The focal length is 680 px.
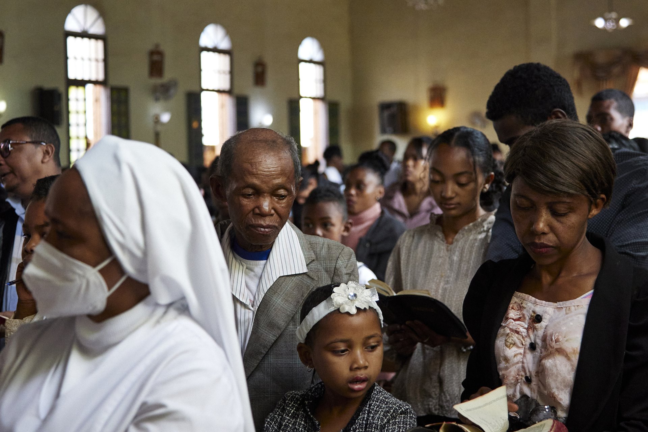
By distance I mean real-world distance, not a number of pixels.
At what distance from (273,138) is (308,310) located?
2.06ft

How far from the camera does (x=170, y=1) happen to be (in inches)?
618

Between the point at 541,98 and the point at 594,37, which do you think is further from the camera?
the point at 594,37

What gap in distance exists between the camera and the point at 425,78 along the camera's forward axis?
61.5 feet

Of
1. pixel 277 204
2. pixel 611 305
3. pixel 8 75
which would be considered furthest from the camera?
pixel 8 75

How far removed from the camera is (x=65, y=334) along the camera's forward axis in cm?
170

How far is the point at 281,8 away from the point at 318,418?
1687 centimetres

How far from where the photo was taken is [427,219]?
5.83 m

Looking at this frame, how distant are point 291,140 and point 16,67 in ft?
40.7

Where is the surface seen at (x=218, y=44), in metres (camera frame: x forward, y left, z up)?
(16.84, 2.60, 4.21)

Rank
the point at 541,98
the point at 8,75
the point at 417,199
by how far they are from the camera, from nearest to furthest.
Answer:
the point at 541,98 → the point at 417,199 → the point at 8,75

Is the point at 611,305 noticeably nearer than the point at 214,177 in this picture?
Yes

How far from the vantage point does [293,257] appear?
249 cm

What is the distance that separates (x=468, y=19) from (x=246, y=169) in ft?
55.3

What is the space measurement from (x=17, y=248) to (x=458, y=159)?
2.39 m

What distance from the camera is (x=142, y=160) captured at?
1558 millimetres

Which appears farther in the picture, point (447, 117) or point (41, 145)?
point (447, 117)

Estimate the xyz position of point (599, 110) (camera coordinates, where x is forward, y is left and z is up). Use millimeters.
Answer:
(5500, -2214, 850)

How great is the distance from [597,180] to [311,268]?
3.39ft

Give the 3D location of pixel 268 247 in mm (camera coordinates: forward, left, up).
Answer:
(2504, 202, -114)

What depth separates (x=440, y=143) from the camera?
3.35 m

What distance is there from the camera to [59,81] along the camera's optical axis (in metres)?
14.0

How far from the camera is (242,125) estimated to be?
1711 centimetres
